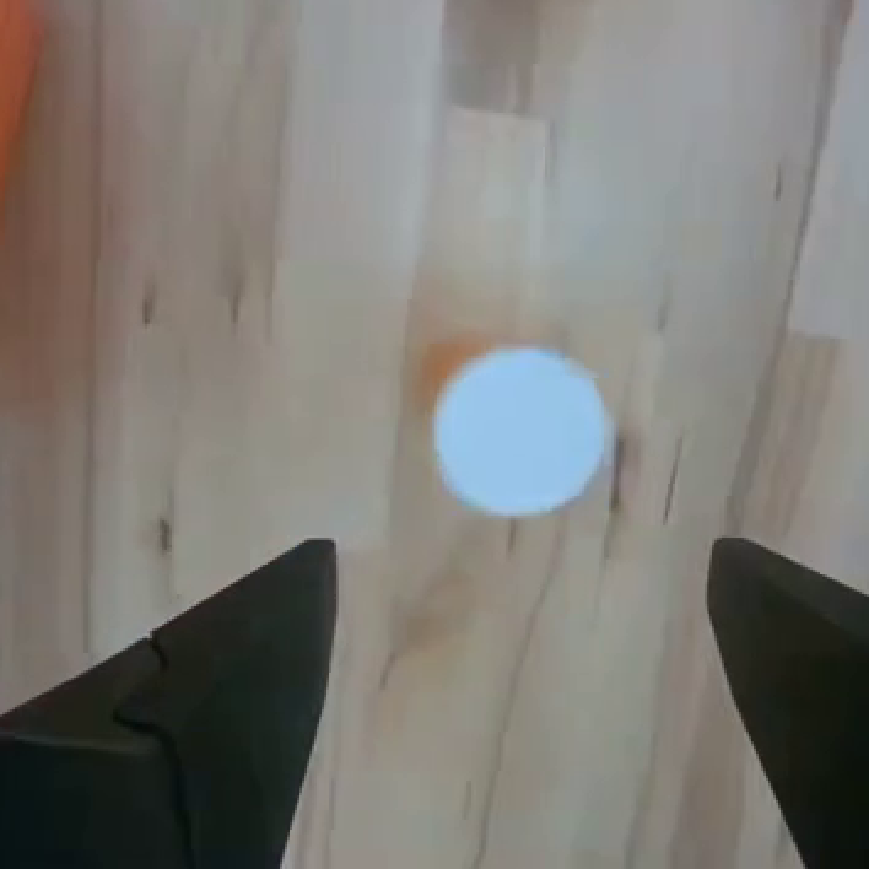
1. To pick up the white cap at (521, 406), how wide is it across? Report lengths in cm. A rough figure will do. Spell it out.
five centimetres
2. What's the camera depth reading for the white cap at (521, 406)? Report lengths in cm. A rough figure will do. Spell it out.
twenty centimetres
